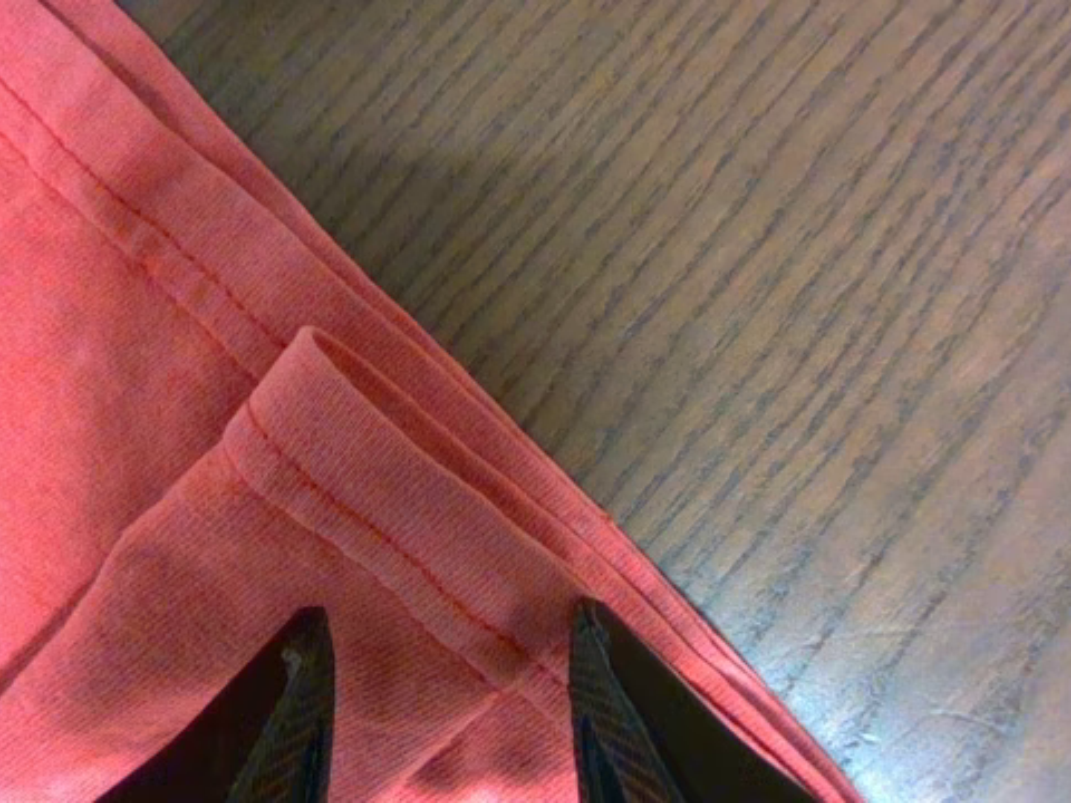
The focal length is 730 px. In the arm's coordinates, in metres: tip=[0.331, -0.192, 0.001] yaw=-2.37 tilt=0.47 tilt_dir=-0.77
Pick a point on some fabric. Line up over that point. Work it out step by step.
Fabric: pixel (112, 436)
Going straight down, the gripper lands at: (446, 647)
Offset right in the picture ≈ -0.049 m
Offset up in the picture ≈ 0.030 m
Picture right, in the arm's axes = (cos(yaw), sin(yaw)) = (cos(-2.37), sin(-2.37)) = (-0.717, -0.697)
Picture up, in the arm's axes = (-sin(yaw), cos(yaw)) = (0.697, -0.717)
Move = offset right * picture right + offset up * picture up = -0.049 * (-0.717, -0.697) + 0.030 * (0.697, -0.717) = (0.056, 0.013) m
New position = tip + move = (0.331, -0.192) + (0.056, 0.013) = (0.387, -0.179) m
Distance to move = sqrt(0.056^2 + 0.013^2) = 0.057 m
Already lined up (within 0.02 m)? 0.057 >= 0.02, so no
